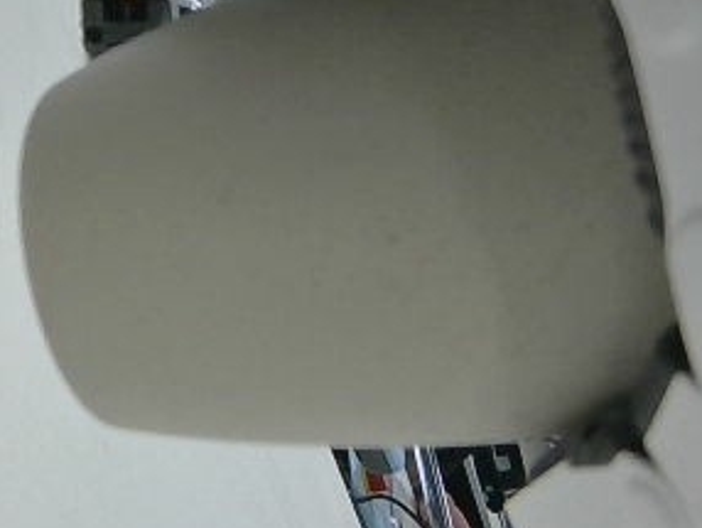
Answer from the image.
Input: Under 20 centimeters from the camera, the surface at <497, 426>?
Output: Yes.
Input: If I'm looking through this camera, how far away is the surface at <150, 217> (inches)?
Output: Approximately 4.8 inches.
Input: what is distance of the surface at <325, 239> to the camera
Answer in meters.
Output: Approximately 0.113 meters.
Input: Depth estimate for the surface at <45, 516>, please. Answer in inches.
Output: Approximately 11.6 inches.
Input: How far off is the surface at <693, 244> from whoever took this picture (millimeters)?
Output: Approximately 86 millimeters.
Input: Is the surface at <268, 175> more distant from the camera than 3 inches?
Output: Yes.
